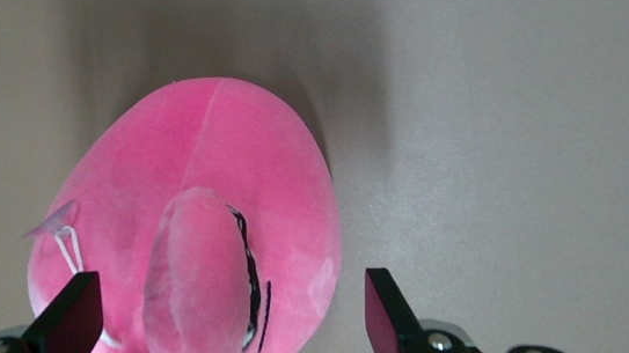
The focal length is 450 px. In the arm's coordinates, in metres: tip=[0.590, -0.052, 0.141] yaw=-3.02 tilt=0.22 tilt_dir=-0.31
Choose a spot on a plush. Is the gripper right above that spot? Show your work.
Plush: pixel (198, 262)
Spot straight below the gripper: (233, 277)
Error right in the image ≈ -0.003 m
Error up in the image ≈ 0.015 m
Image right, in the arm's axes = (cos(yaw), sin(yaw)) = (cos(-3.02), sin(-3.02)) = (-0.993, -0.121)
Image up, in the arm's axes = (-sin(yaw), cos(yaw)) = (0.121, -0.993)
Move = error right × image right + error up × image up = -0.003 × (-0.993, -0.121) + 0.015 × (0.121, -0.993) = (0.005, -0.015) m
New position = tip + move = (0.590, -0.052) + (0.005, -0.015) = (0.595, -0.067) m
Length of the move = √(0.005² + (-0.015)²) = 0.016 m
Lined up (within 0.02 m)? 0.016 < 0.02, so yes
